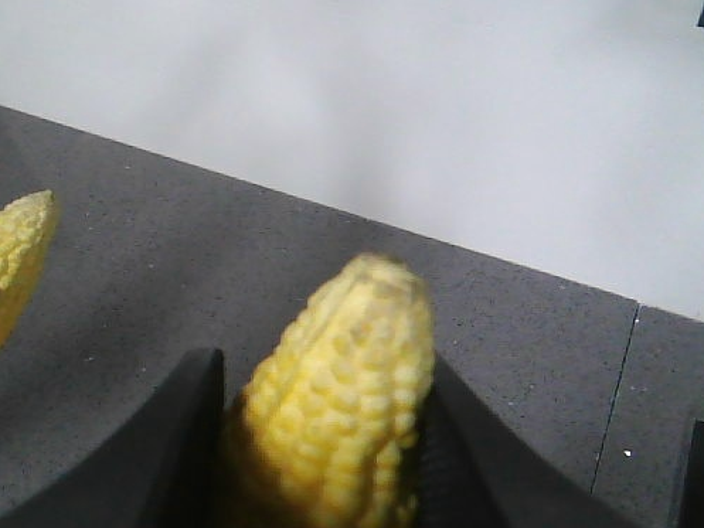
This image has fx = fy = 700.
**What's the length of the vector from pixel <281, 408> to pixel <666, 292> in cm?**
Approx. 62.1 centimeters

**Nearer to camera: pixel <281, 408>, or pixel <703, 389>?**
Pixel <281, 408>

**Quick check: how far is pixel <619, 234> from pixel <648, 237> in cm?**
Approx. 2.2 centimeters

**what is distance of pixel <619, 234> to the camera
Answer in cm.**
Approx. 62.3 centimeters

